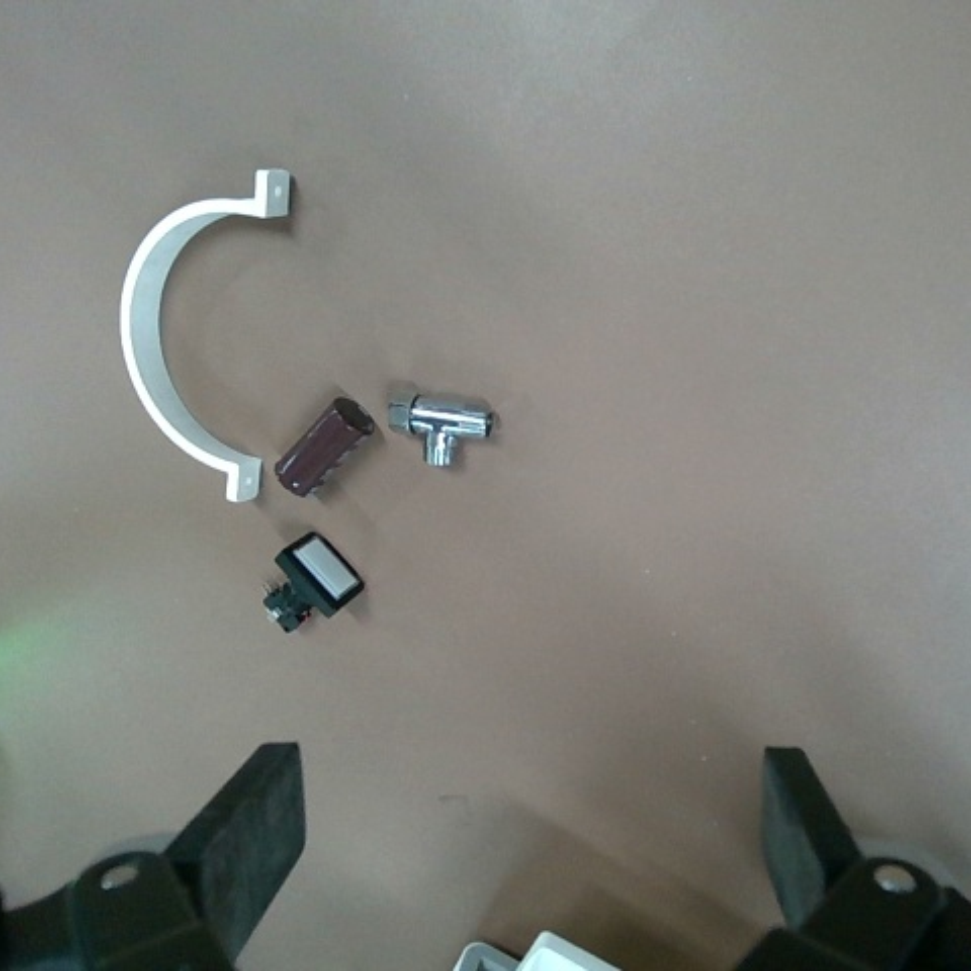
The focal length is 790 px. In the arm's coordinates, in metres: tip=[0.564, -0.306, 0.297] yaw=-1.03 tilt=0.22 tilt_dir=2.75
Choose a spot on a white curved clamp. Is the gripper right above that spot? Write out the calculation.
White curved clamp: pixel (162, 243)
Where the gripper would land: (656, 487)
Offset right in the picture ≈ -0.289 m
Offset up in the picture ≈ 0.143 m
Picture right, in the arm's axes = (cos(yaw), sin(yaw)) = (cos(-1.03), sin(-1.03)) = (0.515, -0.857)
Picture up, in the arm's axes = (-sin(yaw), cos(yaw)) = (0.857, 0.515)
Move = offset right · picture right + offset up · picture up = -0.289 · (0.515, -0.857) + 0.143 · (0.857, 0.515) = (-0.026, 0.321) m
Target = tip + move = (0.564, -0.306) + (-0.026, 0.321) = (0.538, 0.015) m
Length of the move = √((-0.026)² + 0.321²) = 0.322 m
Lined up (within 0.02 m)? 0.322 ≥ 0.02, so no
